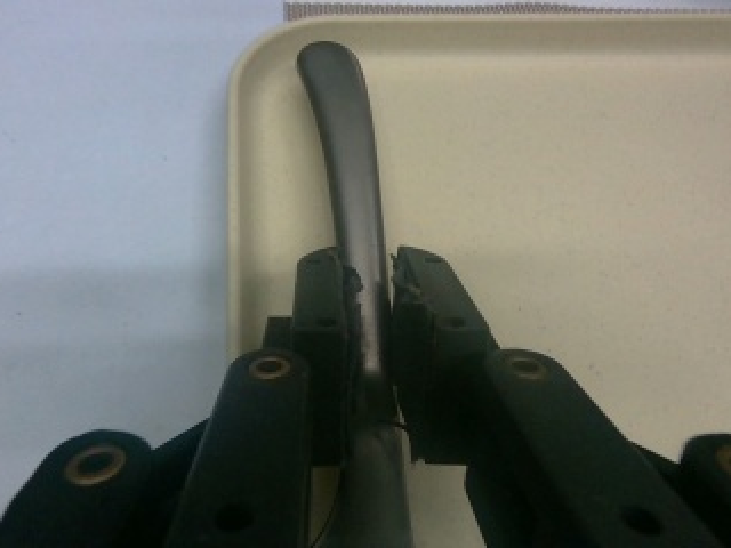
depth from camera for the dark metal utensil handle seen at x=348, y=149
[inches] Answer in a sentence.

In camera coordinates, the dark metal utensil handle seen at x=348, y=149 has a depth of 4.8 inches.

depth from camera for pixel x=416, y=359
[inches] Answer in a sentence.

In camera coordinates, pixel x=416, y=359 has a depth of 3.3 inches.

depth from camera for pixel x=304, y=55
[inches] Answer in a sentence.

In camera coordinates, pixel x=304, y=55 has a depth of 5.6 inches.

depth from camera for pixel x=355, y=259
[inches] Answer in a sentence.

In camera coordinates, pixel x=355, y=259 has a depth of 4.1 inches.

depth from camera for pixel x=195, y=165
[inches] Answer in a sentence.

In camera coordinates, pixel x=195, y=165 has a depth of 5.7 inches.

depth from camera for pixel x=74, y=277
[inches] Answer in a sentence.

In camera coordinates, pixel x=74, y=277 has a depth of 4.8 inches.

